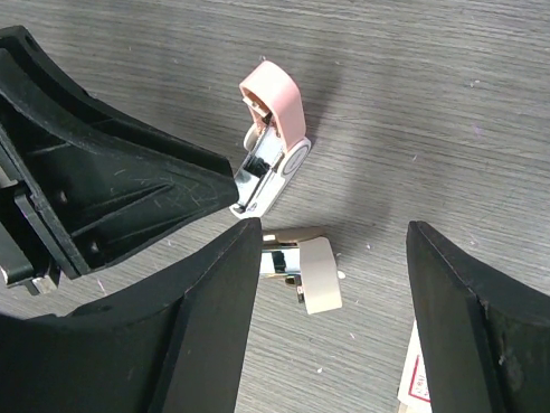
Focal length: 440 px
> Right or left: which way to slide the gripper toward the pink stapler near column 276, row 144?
left
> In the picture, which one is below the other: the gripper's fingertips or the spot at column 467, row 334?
the spot at column 467, row 334
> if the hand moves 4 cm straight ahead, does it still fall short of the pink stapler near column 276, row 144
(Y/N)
Y
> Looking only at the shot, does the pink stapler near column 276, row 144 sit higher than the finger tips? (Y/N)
Y
